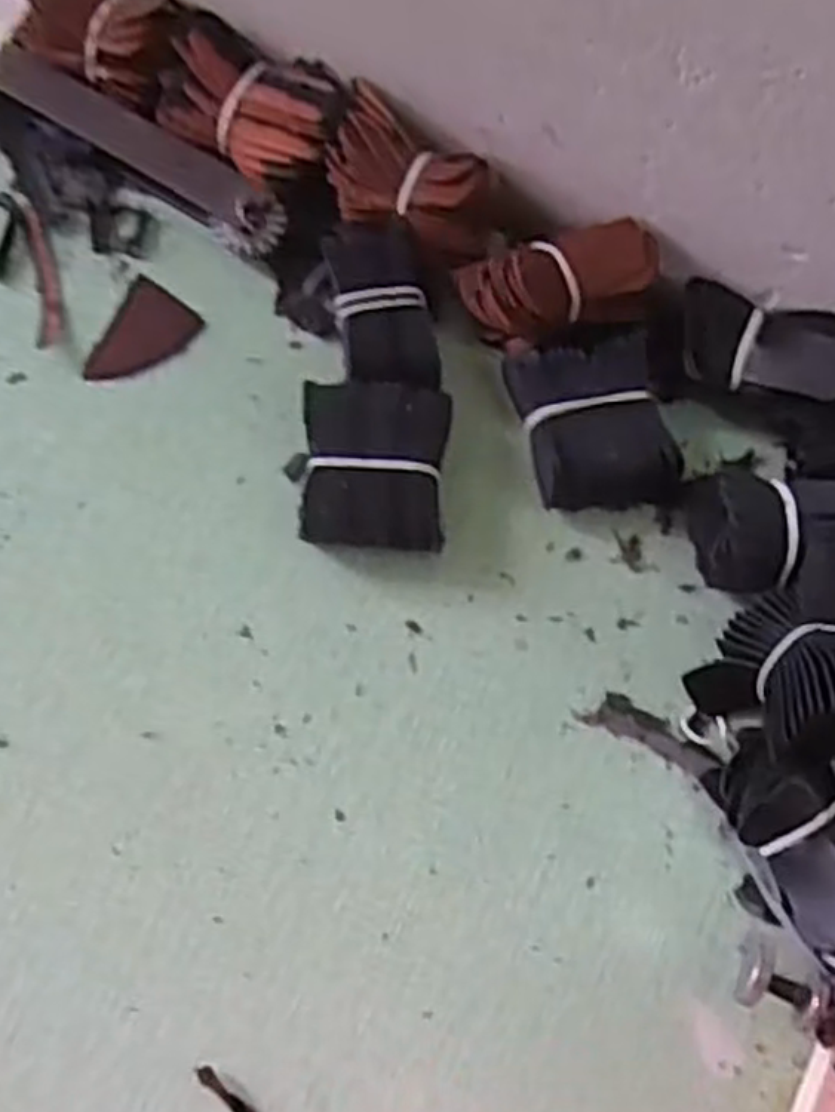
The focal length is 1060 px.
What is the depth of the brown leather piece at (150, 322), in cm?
47.5
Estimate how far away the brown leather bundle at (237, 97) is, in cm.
46.1
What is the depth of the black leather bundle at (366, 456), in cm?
45.7
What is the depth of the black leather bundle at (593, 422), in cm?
46.2
